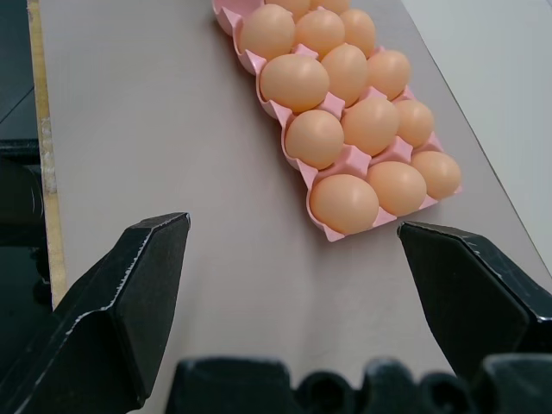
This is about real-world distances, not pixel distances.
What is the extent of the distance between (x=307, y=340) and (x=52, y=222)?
15.6 centimetres

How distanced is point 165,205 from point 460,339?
6.74 inches

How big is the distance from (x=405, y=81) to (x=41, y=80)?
0.265 meters

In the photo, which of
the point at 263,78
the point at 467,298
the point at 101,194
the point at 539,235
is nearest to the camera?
the point at 467,298

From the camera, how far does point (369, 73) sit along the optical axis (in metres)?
0.273

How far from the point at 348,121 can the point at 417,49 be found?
0.209 m

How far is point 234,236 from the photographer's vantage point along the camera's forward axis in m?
0.210

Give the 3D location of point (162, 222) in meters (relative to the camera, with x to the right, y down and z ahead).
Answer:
(-0.027, 0.004, 0.083)

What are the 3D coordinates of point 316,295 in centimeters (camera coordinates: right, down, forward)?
(2.7, 5.5, 21.0)

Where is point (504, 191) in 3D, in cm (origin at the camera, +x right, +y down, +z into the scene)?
(22.2, -1.3, 32.4)

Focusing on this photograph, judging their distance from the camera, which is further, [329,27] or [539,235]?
[539,235]

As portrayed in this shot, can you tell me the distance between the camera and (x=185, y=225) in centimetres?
10.3

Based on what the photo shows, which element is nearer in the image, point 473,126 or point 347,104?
point 347,104

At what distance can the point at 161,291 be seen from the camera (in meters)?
0.079

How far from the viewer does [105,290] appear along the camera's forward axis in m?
0.059

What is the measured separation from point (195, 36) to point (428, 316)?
0.266m

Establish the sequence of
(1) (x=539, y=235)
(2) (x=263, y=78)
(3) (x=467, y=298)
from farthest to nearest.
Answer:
(1) (x=539, y=235) > (2) (x=263, y=78) > (3) (x=467, y=298)

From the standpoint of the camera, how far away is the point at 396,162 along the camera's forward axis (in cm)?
24.0

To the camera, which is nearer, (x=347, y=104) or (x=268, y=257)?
(x=268, y=257)

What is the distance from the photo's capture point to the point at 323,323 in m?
0.203

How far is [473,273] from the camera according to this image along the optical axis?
70 millimetres

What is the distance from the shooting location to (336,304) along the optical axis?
0.212 metres

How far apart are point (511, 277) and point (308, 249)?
16.2 centimetres
